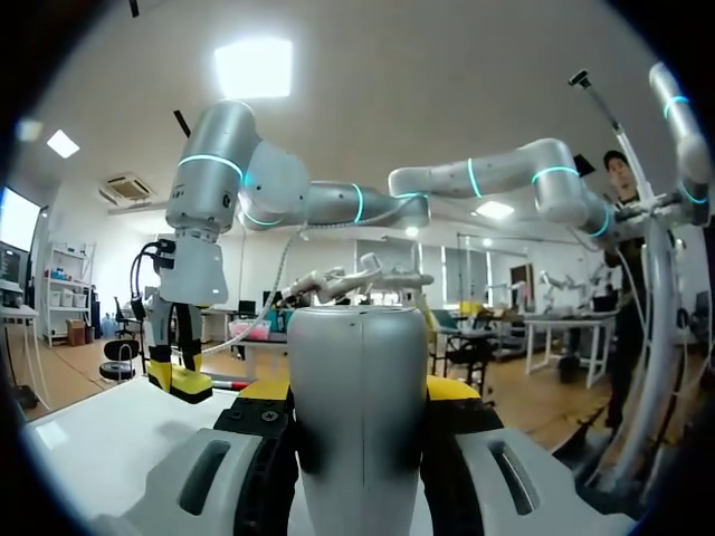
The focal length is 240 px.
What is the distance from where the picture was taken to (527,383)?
6.753 ft

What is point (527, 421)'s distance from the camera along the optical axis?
1.27 metres

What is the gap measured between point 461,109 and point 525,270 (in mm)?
4207

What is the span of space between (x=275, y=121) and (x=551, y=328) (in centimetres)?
430.7

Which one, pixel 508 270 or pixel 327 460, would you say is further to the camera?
pixel 508 270

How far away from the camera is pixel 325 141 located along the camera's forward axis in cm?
221.2

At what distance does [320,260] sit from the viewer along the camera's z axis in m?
4.58

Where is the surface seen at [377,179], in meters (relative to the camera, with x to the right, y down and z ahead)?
(0.191, -1.317, 3.018)

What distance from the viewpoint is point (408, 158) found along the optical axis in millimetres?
2501

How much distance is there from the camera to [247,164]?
0.885ft

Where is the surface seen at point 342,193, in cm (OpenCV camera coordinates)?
(-4.1, -16.7, 45.6)

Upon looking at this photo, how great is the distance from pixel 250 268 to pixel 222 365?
82.85 inches

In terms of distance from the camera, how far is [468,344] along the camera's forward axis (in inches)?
82.69

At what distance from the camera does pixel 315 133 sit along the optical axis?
6.823 feet

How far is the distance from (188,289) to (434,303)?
15.641ft

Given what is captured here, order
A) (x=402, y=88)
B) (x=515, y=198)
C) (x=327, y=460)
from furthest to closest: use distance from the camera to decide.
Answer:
1. (x=515, y=198)
2. (x=402, y=88)
3. (x=327, y=460)

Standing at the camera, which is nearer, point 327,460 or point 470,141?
point 327,460

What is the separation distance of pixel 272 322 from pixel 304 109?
1847 mm

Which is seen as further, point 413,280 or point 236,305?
point 236,305

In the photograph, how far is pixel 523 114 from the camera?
1.44m

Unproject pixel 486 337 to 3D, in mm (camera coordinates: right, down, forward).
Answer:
(1045, 521, 1763)

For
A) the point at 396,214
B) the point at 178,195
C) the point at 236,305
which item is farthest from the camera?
the point at 236,305

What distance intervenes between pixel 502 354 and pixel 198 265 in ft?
13.89
